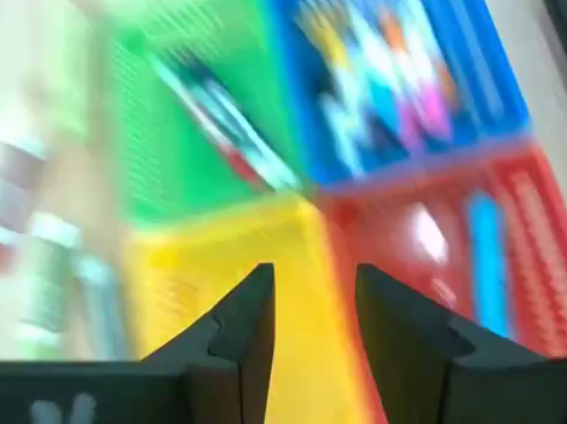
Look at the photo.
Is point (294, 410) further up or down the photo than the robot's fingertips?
Down
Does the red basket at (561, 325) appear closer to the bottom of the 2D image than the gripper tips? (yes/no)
Yes
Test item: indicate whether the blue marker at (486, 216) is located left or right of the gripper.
Right
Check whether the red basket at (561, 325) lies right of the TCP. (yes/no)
Yes
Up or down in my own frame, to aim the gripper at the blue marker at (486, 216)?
Down
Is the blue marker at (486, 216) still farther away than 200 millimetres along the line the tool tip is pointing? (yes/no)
No
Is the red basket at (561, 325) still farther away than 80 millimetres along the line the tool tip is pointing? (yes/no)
No
